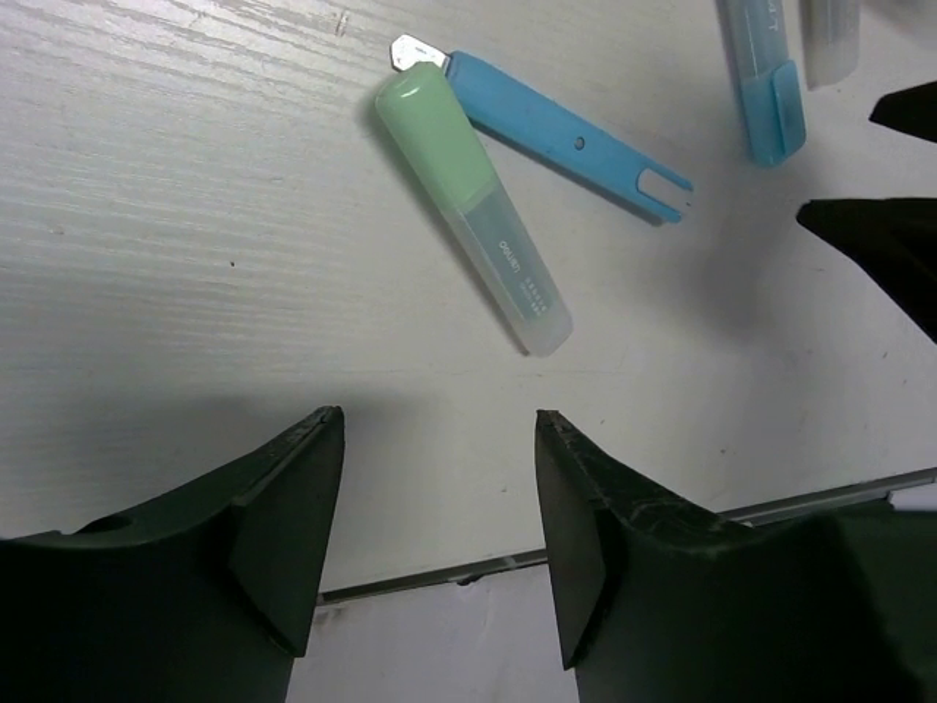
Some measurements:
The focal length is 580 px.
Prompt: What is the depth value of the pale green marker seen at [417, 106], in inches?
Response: The depth is 6.8 inches.

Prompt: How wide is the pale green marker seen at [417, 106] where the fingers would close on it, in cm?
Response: roughly 2.2 centimeters

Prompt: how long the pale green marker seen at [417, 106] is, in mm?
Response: That's around 115 millimeters.

